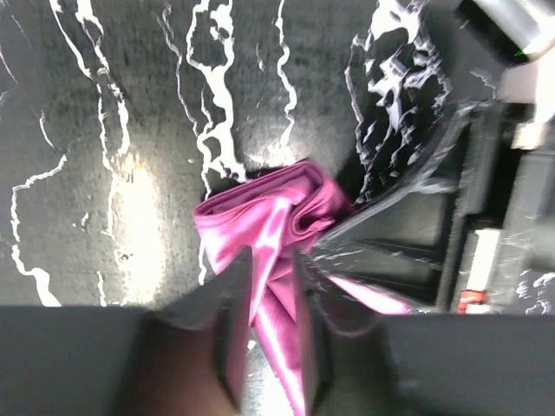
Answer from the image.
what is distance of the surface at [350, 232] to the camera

184 millimetres

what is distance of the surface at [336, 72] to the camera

188 millimetres

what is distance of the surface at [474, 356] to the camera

35 millimetres

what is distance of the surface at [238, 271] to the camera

127 millimetres

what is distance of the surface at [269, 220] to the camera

186 millimetres

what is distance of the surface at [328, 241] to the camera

189 millimetres

